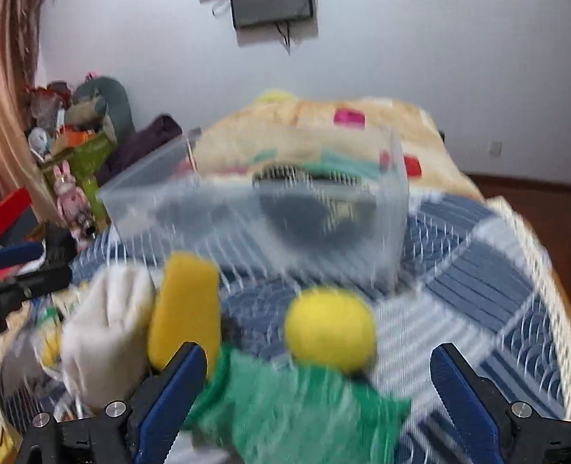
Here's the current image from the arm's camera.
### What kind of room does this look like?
It looks like a bedroom or living space in a home.

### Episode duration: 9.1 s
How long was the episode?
The episode lasted 9.1 s.

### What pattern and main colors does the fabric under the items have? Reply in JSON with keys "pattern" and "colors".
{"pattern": "striped patches", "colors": ["blue", "white"]}

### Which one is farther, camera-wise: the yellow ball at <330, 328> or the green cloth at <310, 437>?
Looks like the yellow ball.

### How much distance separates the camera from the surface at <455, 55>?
1180 mm from the camera.

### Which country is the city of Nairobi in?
Nairobi is in Kenya.

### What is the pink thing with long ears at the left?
It looks like a toy rabbit.

